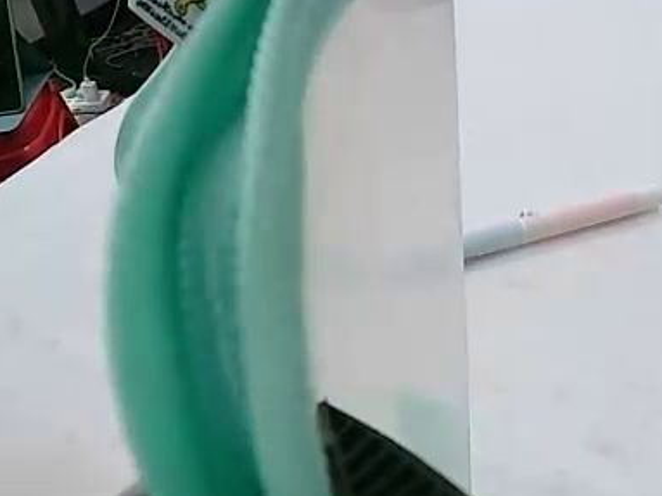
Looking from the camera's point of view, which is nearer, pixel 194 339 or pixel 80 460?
pixel 194 339

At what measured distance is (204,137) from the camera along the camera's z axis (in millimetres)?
103

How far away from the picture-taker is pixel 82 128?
0.538 meters

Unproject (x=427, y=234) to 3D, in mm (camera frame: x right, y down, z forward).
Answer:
(49, -7, 395)

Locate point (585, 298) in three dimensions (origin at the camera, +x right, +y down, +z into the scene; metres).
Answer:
(0.112, 0.022, 0.343)

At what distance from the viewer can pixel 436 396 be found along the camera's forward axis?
31.7cm

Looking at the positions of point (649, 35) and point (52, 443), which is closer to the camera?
point (52, 443)

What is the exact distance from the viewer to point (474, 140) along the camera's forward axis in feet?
1.486

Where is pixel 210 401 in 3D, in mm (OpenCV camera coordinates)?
(-15, 20, 98)

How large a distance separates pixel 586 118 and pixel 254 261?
1.281 feet

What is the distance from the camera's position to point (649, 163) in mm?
411

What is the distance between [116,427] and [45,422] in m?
0.035

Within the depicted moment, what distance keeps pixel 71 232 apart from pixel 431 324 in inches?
8.68

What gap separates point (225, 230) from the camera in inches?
4.01

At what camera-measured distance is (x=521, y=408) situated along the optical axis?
304 millimetres

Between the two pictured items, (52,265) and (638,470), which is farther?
(52,265)

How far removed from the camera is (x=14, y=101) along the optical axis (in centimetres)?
115.1

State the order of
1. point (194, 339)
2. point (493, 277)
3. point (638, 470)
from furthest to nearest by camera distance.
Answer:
point (493, 277), point (638, 470), point (194, 339)

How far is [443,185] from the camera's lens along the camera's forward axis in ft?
1.389

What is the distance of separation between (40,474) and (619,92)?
0.373 metres

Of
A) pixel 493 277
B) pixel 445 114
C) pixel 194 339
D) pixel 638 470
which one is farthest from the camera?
pixel 445 114

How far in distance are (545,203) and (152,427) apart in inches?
13.16
